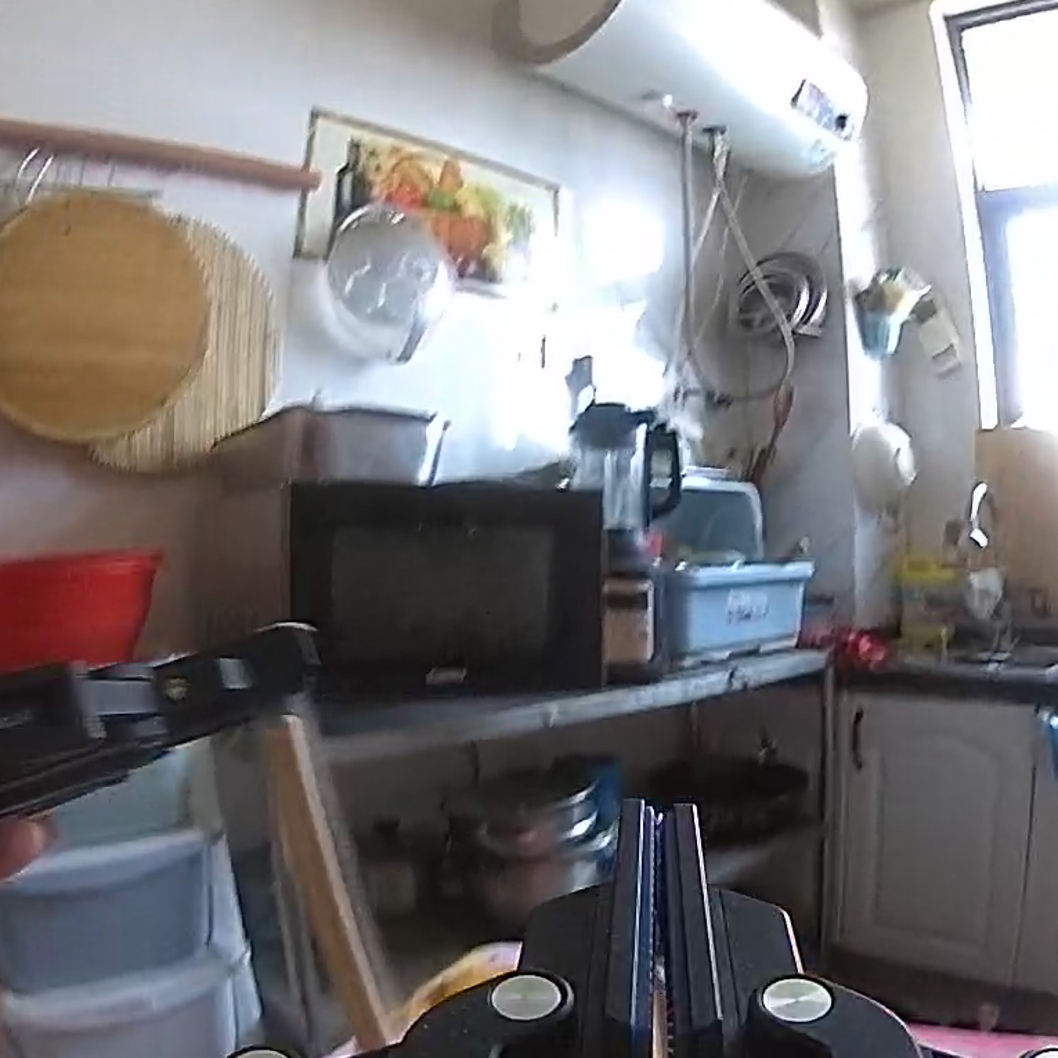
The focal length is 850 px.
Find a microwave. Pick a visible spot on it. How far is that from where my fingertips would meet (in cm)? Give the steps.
Where the fingertips would meet: pixel (661, 855), depth: about 12.9 cm
Microwave: pixel (421, 588), depth: about 94.9 cm
Ahead = object depth - fingertip depth = 94.9 - 12.9 = 82.0 cm
Right of the fingertips: about -26.8 cm
Down from the fingertips: about -7.4 cm
Straight-line distance = sqrt(ahead^2 + right^2 + down^2) = sqrt(82.0^2 + (-26.8)^2 + (-7.4)^2) = 86.6 cm
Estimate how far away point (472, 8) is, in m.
1.403
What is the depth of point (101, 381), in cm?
93.8
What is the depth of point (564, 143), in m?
1.618
